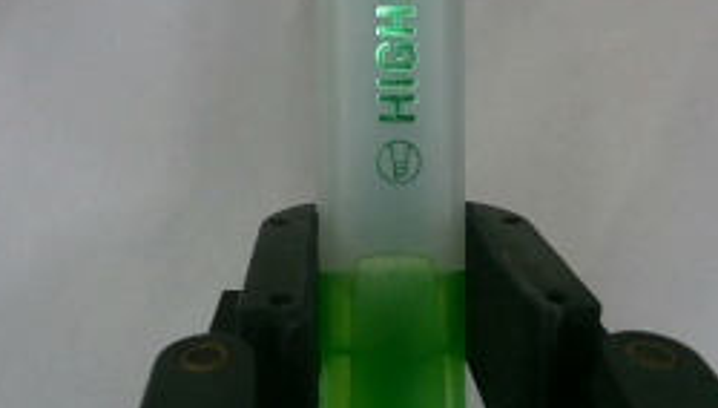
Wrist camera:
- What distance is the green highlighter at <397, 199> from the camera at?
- 0.085 m.
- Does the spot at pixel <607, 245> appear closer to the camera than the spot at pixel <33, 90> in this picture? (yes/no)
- No.
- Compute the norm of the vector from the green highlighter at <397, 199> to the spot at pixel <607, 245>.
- 0.087 m.
